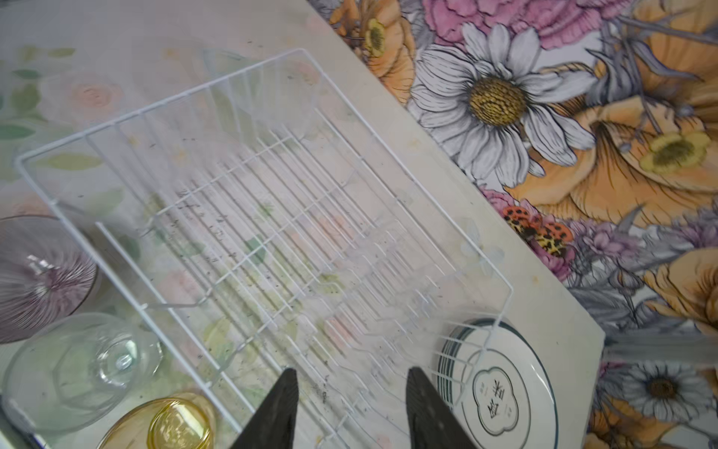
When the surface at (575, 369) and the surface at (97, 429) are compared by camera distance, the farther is the surface at (575, 369).
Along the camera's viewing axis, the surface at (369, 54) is 58.4 centimeters out.
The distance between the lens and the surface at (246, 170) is 39.7 centimeters.
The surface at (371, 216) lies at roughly 44.7 centimeters from the camera.
